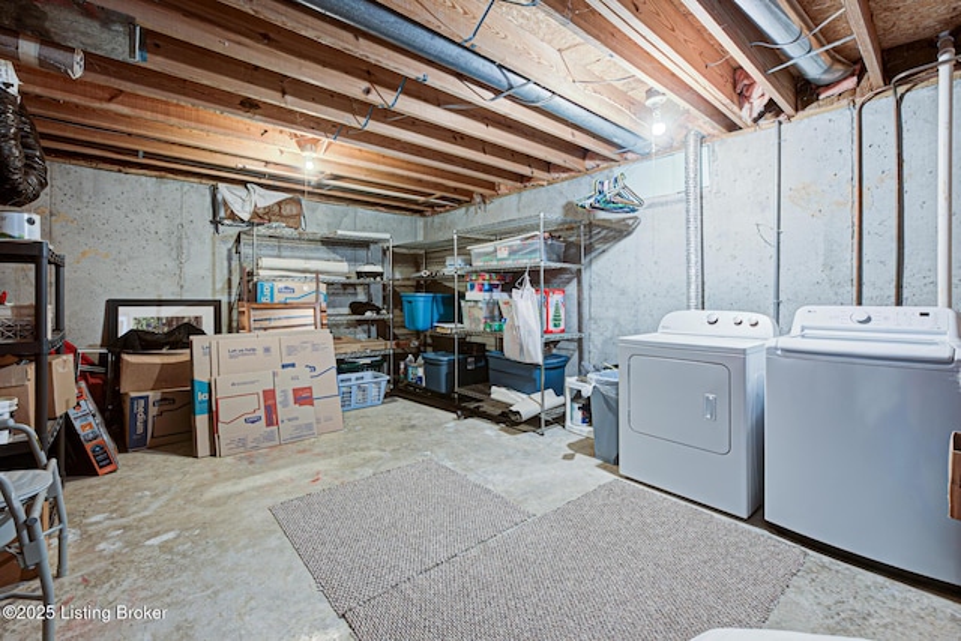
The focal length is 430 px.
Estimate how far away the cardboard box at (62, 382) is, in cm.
222.5
